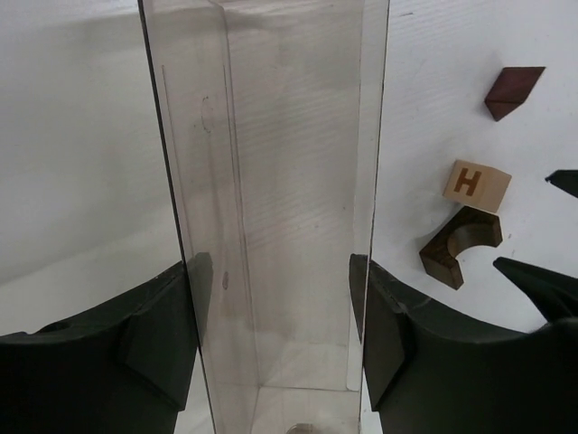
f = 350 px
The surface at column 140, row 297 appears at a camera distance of 9.5 cm.
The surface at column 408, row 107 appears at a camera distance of 22.0 cm.
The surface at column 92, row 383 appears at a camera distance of 6.4 cm.
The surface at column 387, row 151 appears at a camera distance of 22.4 cm.
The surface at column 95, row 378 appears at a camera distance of 6.4 cm.
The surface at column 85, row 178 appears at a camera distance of 14.2 cm.
